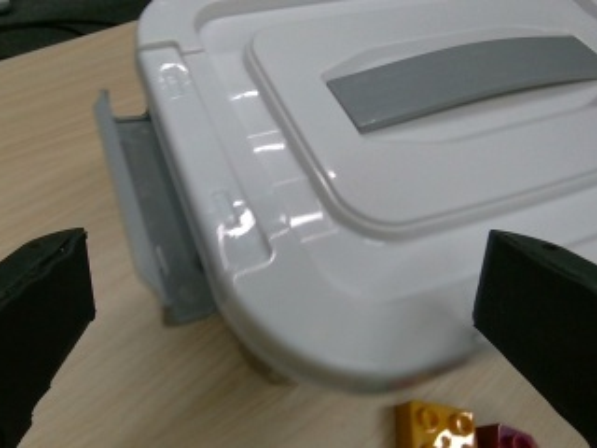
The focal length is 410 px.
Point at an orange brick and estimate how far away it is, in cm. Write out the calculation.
Position in the image: (433, 422)
Endpoints: (396, 423), (474, 423)
Apparent size = 474 - 396 = 78 px
Actual size ≈ 3.6 cm
Distance from the camera = focal length · actual size / apparent size = 410 · 3.6 / 78 = 18.9 cm
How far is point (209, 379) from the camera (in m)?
0.21
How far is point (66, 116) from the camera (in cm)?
30.2
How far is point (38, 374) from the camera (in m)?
0.07
